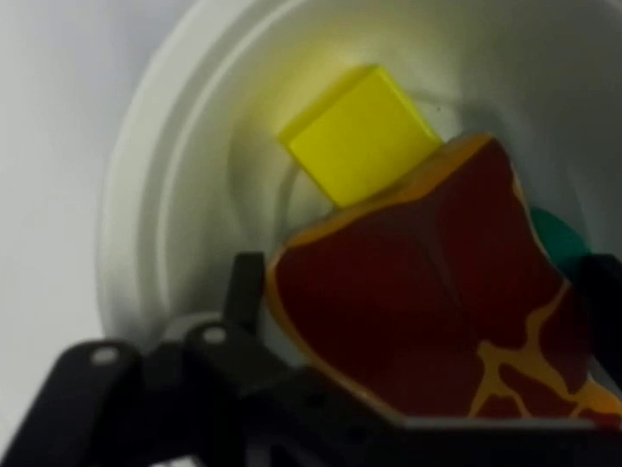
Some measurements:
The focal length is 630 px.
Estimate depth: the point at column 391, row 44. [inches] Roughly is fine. The point at column 391, row 44 has a depth from the camera of 6 in.
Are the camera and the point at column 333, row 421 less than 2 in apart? Nope.
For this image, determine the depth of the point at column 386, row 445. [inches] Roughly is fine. In camera coordinates, the point at column 386, row 445 has a depth of 3 in.
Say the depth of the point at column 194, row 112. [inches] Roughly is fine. The distance from the camera to the point at column 194, row 112 comes out to 5 in.
